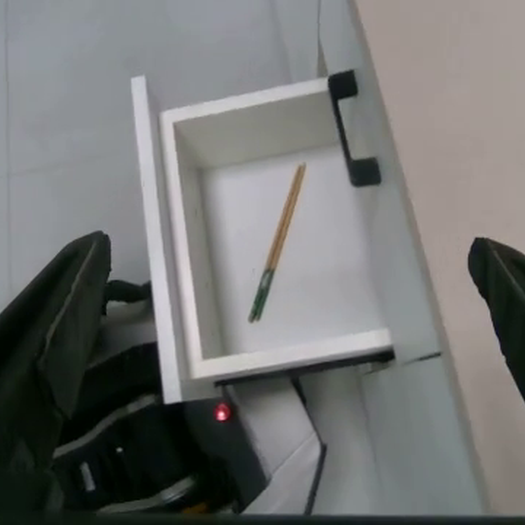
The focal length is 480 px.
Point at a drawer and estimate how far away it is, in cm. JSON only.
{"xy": [225, 148], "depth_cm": 66.4}
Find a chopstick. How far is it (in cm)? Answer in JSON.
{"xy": [299, 172], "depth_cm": 70.1}
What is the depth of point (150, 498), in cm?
78.5
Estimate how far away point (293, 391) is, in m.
0.759
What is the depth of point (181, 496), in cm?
76.9
